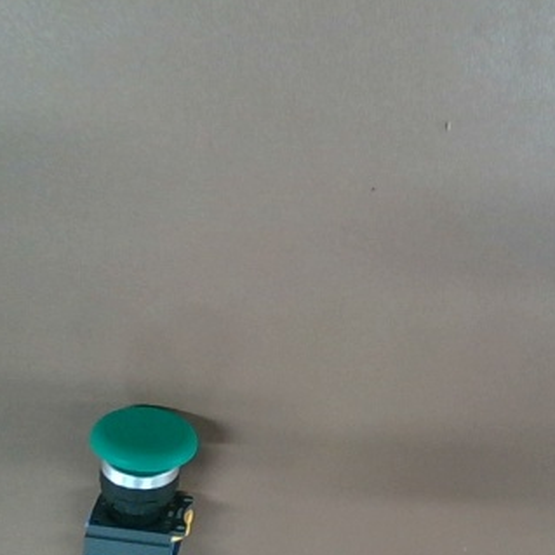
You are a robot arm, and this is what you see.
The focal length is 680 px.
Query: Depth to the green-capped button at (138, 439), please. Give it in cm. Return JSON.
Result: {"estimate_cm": 24.7}
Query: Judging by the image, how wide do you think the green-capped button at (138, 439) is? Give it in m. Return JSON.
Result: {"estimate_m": 0.038}
